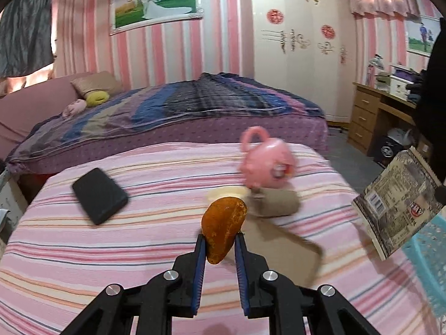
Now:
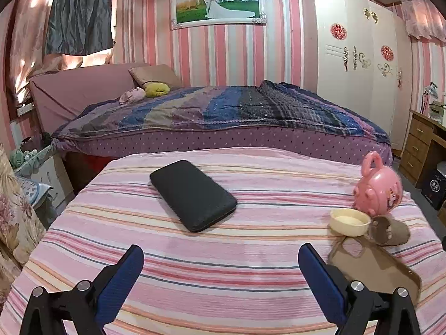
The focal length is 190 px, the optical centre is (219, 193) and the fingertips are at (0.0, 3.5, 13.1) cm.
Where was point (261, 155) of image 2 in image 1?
[161, 150]
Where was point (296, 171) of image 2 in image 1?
[188, 159]
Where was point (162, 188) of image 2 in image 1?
[78, 194]
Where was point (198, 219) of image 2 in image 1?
[99, 214]
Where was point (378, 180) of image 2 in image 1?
[261, 153]
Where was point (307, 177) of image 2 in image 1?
[200, 163]
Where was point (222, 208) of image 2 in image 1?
[116, 203]
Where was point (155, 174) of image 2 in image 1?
[75, 184]
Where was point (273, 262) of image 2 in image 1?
[149, 241]
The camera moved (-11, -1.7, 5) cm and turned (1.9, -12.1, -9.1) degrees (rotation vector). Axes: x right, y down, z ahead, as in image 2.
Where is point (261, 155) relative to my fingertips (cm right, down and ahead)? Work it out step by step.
Match in image 1: (161, 150)
Lens distortion: too large to triangulate
Depth ≈ 36.2 cm
Right of the camera ≈ 8.3 cm
Down from the camera ≈ -7.5 cm
Offset = (right, down, depth) − fingertips = (8.3, -7.5, 36.2) − (0.0, 3.5, 13.1) = (8.3, -11.0, 23.1) cm
If I closed now, would that point be between the fingertips? no
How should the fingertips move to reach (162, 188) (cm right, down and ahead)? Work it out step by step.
Match in image 1: (78, 194)
Lens distortion: too large to triangulate
Depth ≈ 28.6 cm
Right of the camera ≈ -8.9 cm
Down from the camera ≈ -0.7 cm
Offset = (right, down, depth) − fingertips = (-8.9, -0.7, 28.6) − (0.0, 3.5, 13.1) = (-8.9, -4.2, 15.5) cm
If I closed now, would that point be between the fingertips? no
